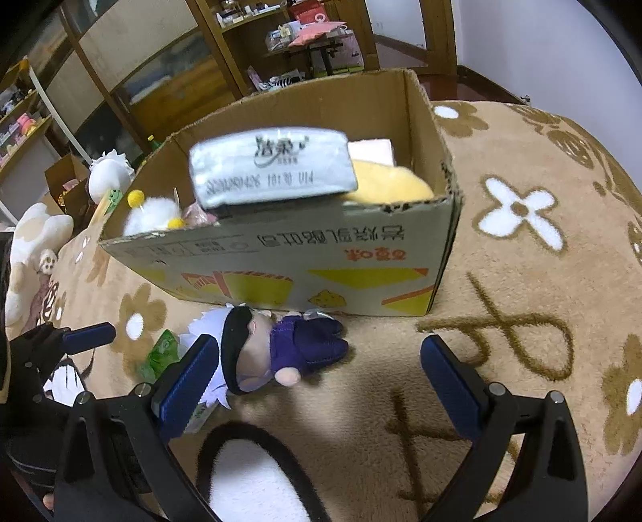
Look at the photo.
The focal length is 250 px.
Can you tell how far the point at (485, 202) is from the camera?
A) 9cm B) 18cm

B) 18cm

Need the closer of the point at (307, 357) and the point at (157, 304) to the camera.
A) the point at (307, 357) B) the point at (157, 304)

A) the point at (307, 357)

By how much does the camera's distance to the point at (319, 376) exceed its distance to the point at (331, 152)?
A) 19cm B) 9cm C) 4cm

B) 9cm

